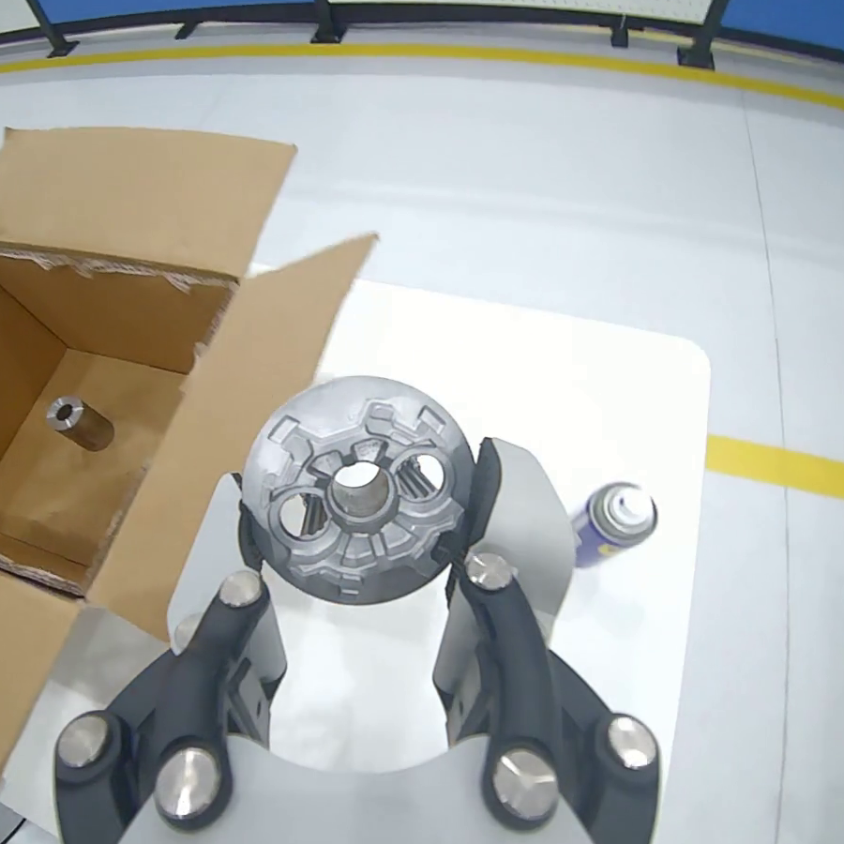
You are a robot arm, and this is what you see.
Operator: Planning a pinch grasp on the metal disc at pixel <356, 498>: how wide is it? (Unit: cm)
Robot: I'd say 5.3 cm.
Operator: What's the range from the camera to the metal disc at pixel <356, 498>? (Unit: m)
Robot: Looks like 0.106 m.
